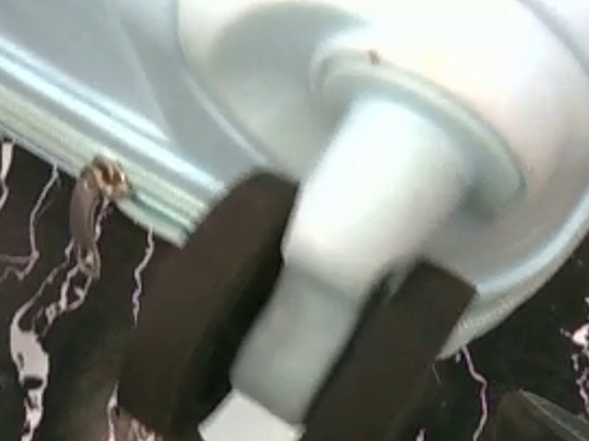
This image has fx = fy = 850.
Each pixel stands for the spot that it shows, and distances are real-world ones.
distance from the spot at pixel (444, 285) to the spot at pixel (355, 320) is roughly 16 mm
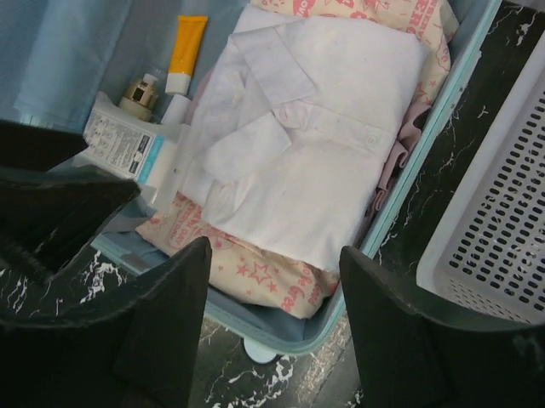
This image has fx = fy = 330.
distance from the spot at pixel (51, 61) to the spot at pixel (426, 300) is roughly 463 mm
